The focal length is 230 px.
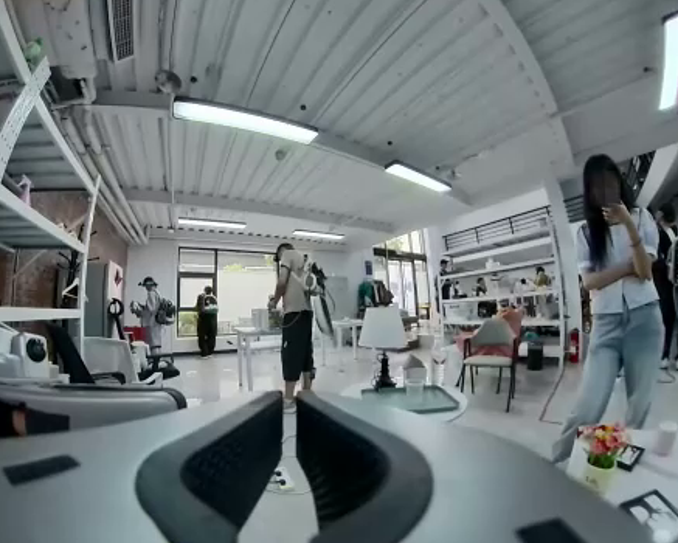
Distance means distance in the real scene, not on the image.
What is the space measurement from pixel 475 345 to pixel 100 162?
431.0cm

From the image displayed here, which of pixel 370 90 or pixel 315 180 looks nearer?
pixel 370 90

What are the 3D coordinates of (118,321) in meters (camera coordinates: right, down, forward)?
(-1.833, 0.436, 1.404)

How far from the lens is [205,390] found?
2473mm

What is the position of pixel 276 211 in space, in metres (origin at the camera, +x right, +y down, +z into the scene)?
(-1.094, -1.091, 4.043)

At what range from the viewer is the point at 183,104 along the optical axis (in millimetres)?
1244

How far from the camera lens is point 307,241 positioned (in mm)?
5441

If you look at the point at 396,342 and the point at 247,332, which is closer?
the point at 396,342

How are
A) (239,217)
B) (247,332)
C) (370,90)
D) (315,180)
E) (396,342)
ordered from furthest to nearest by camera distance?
(239,217)
(315,180)
(247,332)
(370,90)
(396,342)

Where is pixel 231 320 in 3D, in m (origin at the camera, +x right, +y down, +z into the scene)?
(-2.360, 1.110, 4.773)

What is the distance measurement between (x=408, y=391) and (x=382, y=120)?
2.534 meters

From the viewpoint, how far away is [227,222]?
12.140 feet

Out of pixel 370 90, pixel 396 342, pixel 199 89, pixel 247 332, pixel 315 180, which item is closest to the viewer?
pixel 396 342

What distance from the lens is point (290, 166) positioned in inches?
117.01

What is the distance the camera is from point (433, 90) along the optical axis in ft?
6.267

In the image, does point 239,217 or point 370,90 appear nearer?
point 370,90

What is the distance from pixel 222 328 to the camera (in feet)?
15.244

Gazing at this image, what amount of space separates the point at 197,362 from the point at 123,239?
3061 millimetres

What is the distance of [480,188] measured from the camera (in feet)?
13.067

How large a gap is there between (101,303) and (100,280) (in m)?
0.230

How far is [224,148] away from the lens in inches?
92.47

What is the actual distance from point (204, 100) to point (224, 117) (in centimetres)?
20.6

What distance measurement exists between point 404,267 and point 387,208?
2.132m
